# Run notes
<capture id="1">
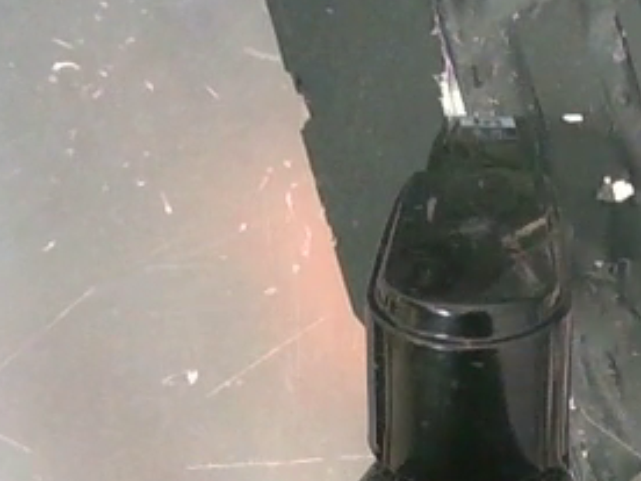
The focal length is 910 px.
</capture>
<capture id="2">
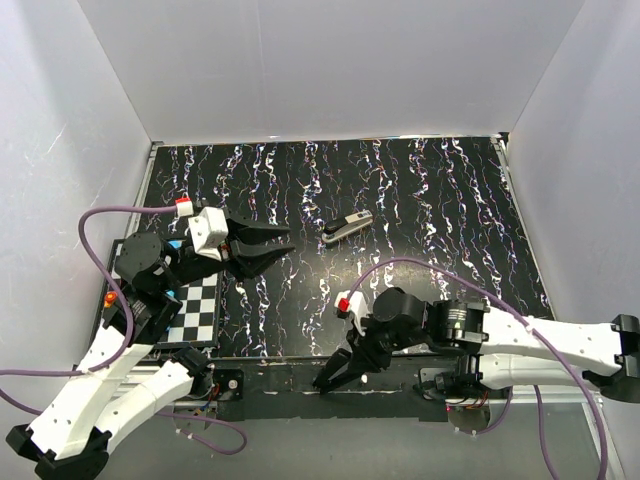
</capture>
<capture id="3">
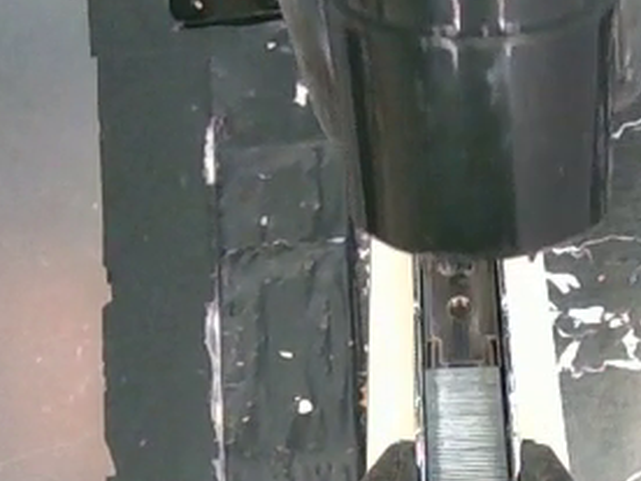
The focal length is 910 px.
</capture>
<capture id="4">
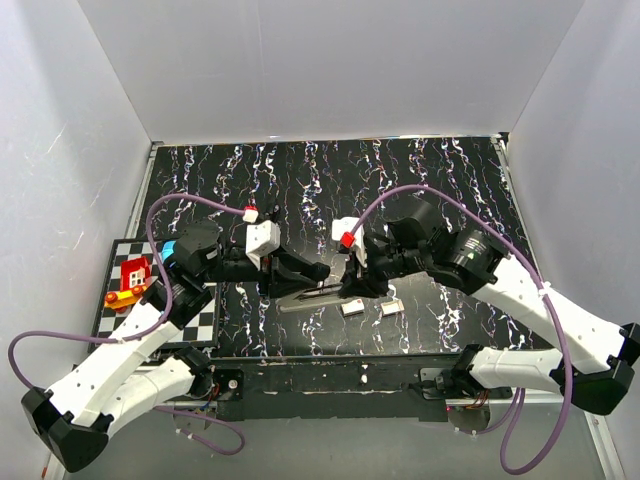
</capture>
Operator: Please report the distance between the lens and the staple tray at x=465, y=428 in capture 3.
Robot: 13.3cm
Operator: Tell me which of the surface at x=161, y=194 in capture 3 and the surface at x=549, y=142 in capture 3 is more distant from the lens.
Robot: the surface at x=161, y=194 in capture 3
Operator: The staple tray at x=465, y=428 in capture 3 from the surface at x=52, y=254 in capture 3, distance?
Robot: 36.7cm
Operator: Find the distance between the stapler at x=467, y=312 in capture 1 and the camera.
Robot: 10.8cm
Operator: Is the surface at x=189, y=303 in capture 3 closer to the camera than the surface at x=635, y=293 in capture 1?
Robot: nope
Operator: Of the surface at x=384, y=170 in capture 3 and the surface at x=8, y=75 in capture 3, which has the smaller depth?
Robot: the surface at x=384, y=170 in capture 3
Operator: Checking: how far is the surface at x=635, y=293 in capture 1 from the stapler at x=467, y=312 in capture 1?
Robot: 16.1cm
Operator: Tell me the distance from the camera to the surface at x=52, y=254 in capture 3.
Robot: 46.8cm
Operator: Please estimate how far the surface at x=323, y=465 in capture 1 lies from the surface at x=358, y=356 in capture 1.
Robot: 4.0cm
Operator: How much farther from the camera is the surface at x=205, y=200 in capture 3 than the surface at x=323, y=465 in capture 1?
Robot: 14.7cm
